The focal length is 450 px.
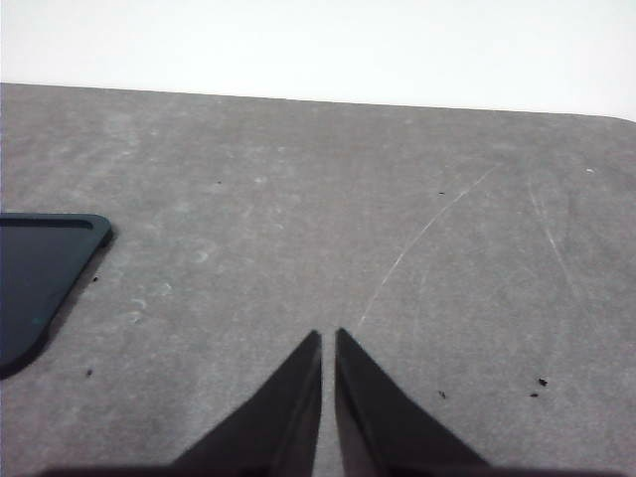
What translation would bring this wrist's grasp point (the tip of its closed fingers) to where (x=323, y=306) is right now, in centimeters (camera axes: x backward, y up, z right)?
(-18.3, -1.8, -0.3)

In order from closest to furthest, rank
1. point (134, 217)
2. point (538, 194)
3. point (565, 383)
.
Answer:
point (565, 383)
point (134, 217)
point (538, 194)

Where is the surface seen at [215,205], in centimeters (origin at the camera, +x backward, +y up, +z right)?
(-41.1, 2.9, -10.2)

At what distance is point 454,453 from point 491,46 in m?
0.686

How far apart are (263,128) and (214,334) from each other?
0.364 metres

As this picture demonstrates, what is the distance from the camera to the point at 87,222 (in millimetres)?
360

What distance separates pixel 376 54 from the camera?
0.651m

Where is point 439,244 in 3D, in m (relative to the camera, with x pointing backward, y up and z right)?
(-0.379, -0.007, 0.096)

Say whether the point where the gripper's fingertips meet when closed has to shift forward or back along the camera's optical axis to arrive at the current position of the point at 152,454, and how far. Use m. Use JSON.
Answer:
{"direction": "forward", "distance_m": 0.090}

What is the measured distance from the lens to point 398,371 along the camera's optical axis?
0.264 metres

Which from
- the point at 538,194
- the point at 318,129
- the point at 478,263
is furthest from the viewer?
the point at 318,129

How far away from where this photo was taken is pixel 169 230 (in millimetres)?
373

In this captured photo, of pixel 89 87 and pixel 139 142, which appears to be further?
pixel 89 87

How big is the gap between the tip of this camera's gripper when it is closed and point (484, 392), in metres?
0.170

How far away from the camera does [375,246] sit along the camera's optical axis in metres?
0.371

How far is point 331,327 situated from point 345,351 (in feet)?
0.609

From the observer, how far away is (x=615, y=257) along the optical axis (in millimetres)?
380

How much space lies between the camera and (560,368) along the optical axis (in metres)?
0.274

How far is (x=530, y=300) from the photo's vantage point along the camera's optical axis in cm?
32.6

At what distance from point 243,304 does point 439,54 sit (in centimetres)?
51.5

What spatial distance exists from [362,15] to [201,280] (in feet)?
1.554

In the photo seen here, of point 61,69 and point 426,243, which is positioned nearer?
point 426,243

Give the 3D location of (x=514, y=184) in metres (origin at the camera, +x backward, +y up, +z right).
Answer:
(-0.488, 0.057, 0.205)

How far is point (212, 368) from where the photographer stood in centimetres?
25.8

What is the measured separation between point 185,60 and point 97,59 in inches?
5.00

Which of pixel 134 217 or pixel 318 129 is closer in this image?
pixel 134 217

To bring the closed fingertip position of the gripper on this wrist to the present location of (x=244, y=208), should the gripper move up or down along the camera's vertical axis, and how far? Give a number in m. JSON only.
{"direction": "up", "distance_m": 0.056}
